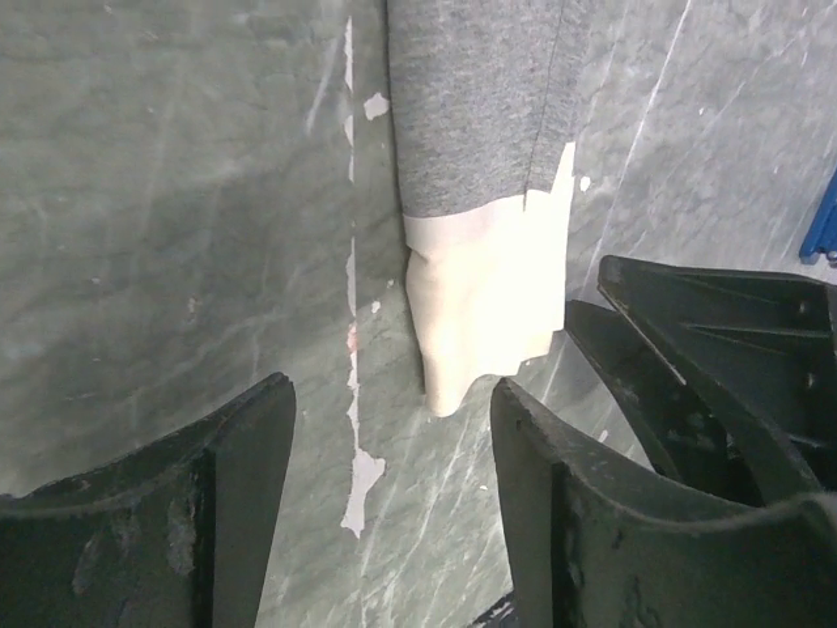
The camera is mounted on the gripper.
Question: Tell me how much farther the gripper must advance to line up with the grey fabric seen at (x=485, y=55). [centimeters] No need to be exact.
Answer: 8

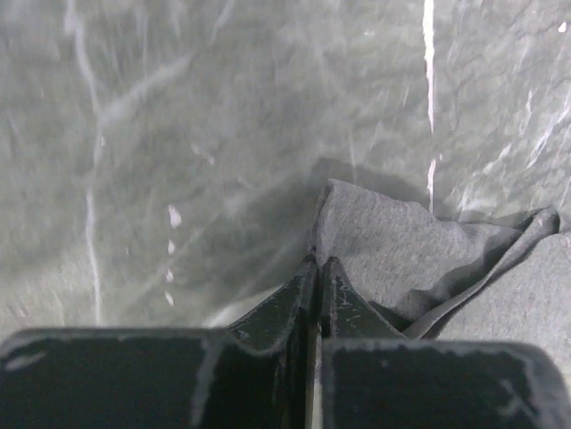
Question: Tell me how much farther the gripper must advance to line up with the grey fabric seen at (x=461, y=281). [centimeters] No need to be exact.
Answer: 2

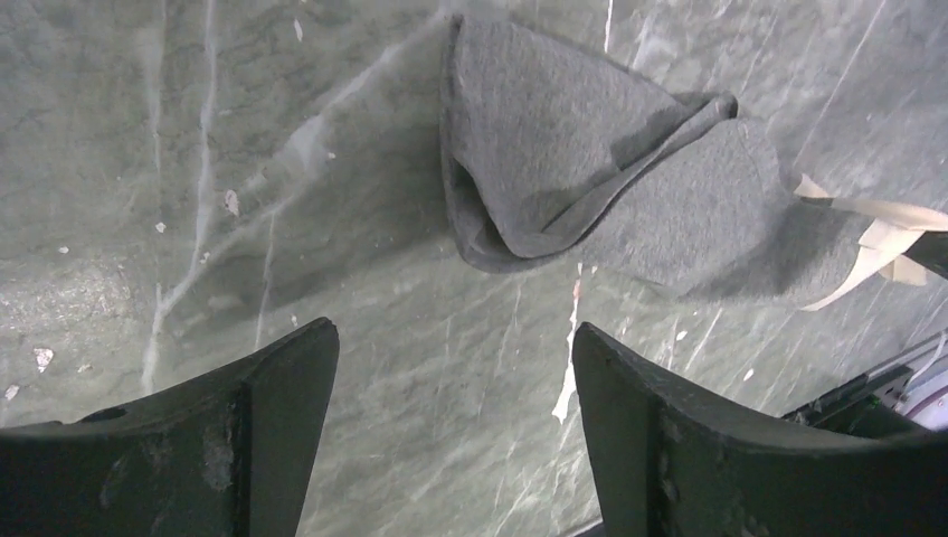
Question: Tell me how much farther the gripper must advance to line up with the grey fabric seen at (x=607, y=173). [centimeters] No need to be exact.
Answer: 7

